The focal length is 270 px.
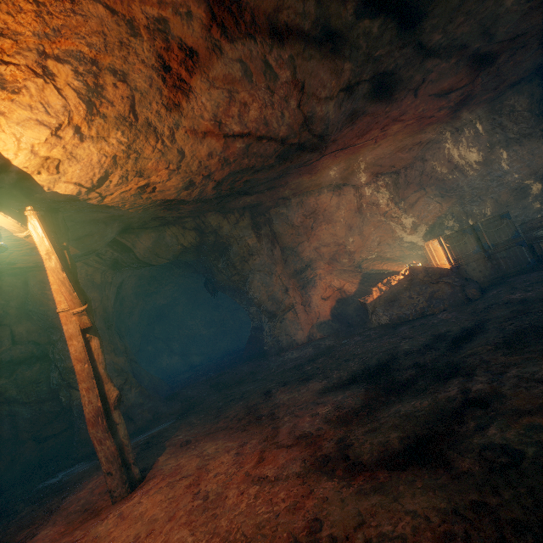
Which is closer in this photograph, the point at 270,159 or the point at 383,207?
the point at 270,159

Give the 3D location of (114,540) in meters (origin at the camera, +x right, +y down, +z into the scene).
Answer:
(-1.71, 2.93, 2.97)

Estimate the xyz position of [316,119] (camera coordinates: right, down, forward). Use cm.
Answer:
(79, -271, 483)

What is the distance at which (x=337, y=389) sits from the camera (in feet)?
16.2

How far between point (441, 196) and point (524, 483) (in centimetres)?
1142

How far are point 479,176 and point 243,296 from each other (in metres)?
10.7

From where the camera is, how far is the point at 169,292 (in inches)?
579

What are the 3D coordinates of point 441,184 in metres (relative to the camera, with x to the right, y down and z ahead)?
(7.00, -3.58, 11.18)

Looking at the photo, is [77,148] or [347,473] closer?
[347,473]

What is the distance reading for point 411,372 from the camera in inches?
174

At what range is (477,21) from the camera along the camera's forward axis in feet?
15.3

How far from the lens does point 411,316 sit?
770 cm

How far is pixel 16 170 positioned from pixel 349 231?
35.2ft

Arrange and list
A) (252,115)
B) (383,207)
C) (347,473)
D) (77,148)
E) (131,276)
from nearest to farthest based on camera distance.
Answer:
(347,473) < (77,148) < (252,115) < (131,276) < (383,207)

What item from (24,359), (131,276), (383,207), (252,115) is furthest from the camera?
(383,207)

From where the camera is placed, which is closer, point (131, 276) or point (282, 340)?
point (282, 340)

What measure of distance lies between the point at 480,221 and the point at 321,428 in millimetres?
8104

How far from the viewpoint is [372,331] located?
7.67 meters

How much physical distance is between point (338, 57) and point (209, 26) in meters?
2.00

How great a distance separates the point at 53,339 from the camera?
7.85 m

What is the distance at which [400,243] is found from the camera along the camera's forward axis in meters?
11.9

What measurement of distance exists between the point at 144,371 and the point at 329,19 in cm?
1186

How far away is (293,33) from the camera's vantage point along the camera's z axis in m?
3.84
